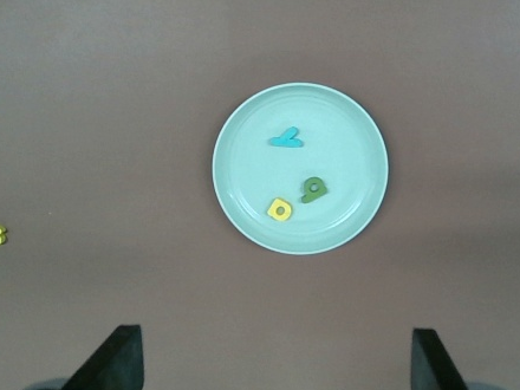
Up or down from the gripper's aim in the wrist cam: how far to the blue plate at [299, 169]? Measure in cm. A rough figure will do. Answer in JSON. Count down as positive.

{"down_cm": -2}

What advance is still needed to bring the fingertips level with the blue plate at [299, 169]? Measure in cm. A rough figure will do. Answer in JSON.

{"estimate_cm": 38}

